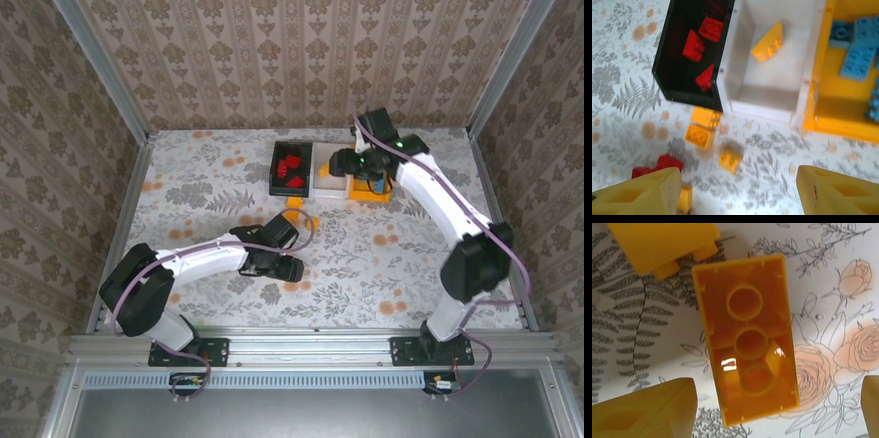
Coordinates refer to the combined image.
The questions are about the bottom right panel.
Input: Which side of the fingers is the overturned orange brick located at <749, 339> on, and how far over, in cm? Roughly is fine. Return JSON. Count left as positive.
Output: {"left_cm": 1}
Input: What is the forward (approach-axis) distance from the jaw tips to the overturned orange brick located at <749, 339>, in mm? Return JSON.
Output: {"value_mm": 13}
